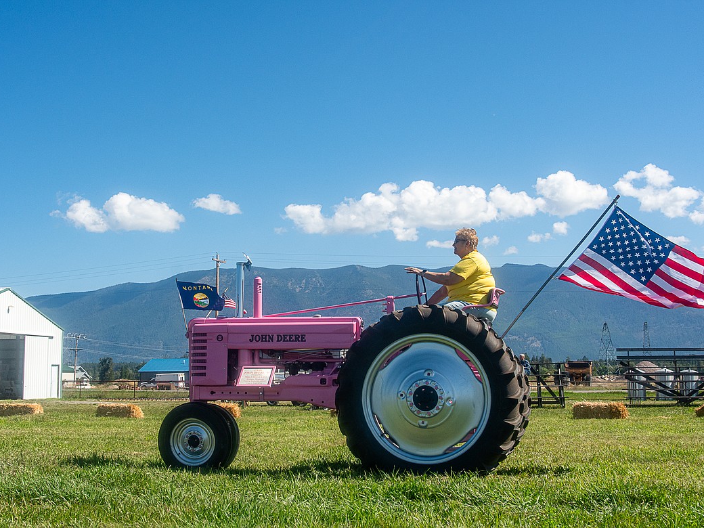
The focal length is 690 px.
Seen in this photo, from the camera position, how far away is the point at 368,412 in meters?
5.63

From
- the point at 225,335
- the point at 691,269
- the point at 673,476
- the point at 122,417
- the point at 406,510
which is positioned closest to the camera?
the point at 406,510

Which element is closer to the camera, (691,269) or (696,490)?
(696,490)

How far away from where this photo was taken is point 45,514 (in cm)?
407

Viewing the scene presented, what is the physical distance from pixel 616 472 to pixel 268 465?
10.3 ft

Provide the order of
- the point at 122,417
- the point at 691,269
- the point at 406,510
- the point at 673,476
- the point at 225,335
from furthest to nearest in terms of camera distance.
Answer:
the point at 122,417 > the point at 691,269 > the point at 225,335 > the point at 673,476 > the point at 406,510

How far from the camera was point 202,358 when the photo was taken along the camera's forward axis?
260 inches

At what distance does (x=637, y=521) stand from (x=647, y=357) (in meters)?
26.1

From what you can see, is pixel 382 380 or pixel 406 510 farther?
pixel 382 380

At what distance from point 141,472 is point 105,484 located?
613 millimetres

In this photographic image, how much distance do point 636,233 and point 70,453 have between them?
7449 millimetres

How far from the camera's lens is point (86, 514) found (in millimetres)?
4048

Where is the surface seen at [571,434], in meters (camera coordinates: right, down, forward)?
(3.27, 2.54, 10.15)

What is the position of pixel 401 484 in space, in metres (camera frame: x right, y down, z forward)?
(0.34, 1.49, 4.64)

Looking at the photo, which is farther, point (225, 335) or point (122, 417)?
point (122, 417)

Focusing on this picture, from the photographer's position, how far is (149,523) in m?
3.80

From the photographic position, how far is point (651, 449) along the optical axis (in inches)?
291

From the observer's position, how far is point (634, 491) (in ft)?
14.2

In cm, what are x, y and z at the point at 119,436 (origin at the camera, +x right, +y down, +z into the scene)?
(-343, 255, 1020)

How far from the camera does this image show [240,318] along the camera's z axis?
266 inches

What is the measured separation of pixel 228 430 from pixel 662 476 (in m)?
3.66

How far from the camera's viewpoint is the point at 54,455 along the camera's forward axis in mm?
7134

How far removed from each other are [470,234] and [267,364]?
7.64 feet
